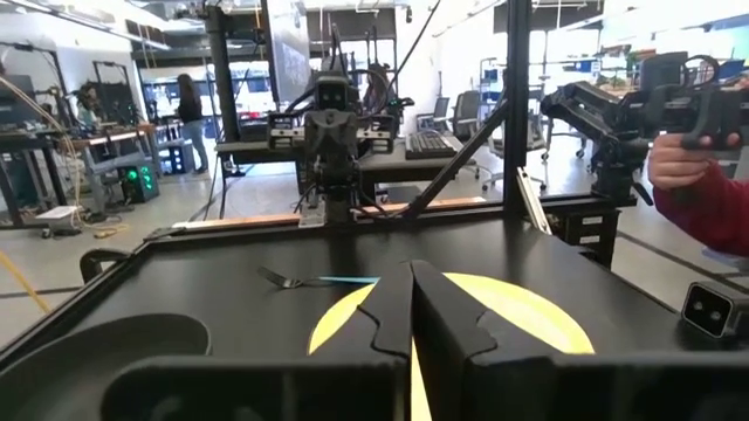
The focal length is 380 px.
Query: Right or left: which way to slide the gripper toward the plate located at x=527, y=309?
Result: Right.
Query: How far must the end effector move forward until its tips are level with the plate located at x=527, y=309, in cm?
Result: Roughly 26 centimeters.
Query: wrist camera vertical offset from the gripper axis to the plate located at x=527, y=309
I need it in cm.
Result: Down by 18 centimeters.
